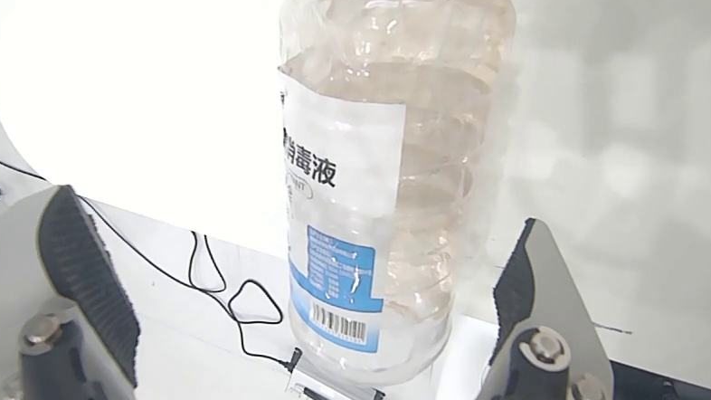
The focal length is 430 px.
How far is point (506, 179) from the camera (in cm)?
16.5
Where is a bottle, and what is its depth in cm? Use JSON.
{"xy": [393, 36], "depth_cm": 9.6}
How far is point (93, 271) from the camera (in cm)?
10.4
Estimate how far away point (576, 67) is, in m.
0.14
